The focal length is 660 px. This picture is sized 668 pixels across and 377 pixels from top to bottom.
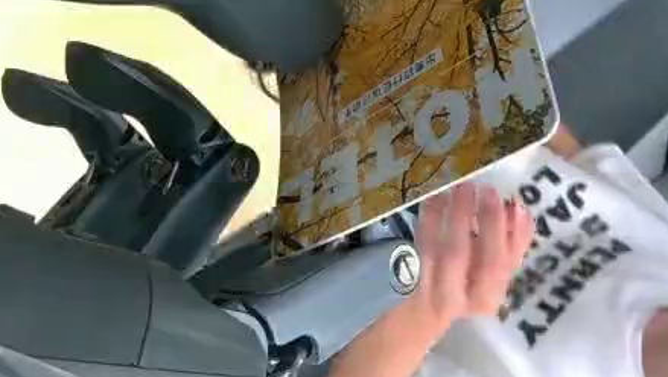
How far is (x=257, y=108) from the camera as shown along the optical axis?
587 mm

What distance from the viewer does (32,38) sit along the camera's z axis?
437 millimetres

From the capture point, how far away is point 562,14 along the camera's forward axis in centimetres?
70.9

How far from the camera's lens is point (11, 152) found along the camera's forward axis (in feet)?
1.598

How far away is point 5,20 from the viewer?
0.420m

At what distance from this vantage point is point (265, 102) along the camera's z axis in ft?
1.921

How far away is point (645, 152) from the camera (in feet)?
9.682
